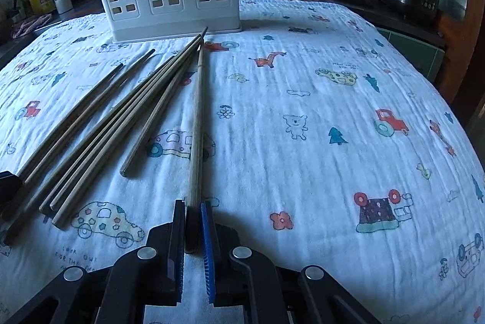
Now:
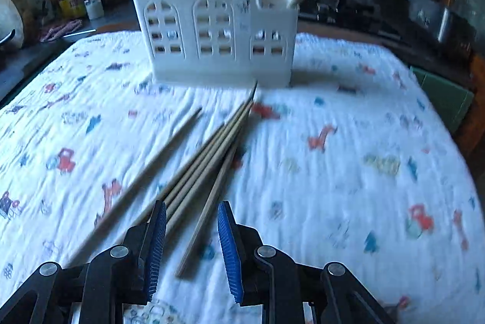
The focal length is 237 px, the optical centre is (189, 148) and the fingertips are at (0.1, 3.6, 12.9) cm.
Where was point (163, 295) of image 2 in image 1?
[110, 196]
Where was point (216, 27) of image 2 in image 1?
out of view
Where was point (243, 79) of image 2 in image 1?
[194, 27]
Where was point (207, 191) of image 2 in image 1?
[156, 102]
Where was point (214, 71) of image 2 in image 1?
[166, 22]
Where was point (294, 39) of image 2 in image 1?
out of view
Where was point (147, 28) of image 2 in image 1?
out of view
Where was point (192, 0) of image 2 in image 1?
out of view
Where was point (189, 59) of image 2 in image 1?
[143, 14]
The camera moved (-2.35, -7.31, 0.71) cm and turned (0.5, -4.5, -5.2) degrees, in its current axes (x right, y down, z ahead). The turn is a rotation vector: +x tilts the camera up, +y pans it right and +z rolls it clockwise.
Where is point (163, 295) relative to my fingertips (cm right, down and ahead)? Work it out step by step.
Match in image 1: (110, 196)
Lens distortion: too large to triangulate
Depth ≈ 14.0 cm
Right of the camera ≈ -1.8 cm
Down from the camera ≈ 10.1 cm
Offset = (right, down, depth) - fingertips = (-1.8, 10.1, 14.0) - (0.1, 3.6, 12.9) = (-1.9, 6.5, 1.1) cm
Between the fingers? no
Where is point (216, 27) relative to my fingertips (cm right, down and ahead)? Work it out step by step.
Match in image 1: out of view, so can't triangulate
Depth ≈ 23.9 cm
Right of the camera ≈ 3.0 cm
Down from the camera ≈ -13.5 cm
Offset = (right, down, depth) - fingertips = (3.0, -13.5, 23.9) - (0.1, 3.6, 12.9) = (2.9, -17.1, 11.0) cm
Between the fingers? no
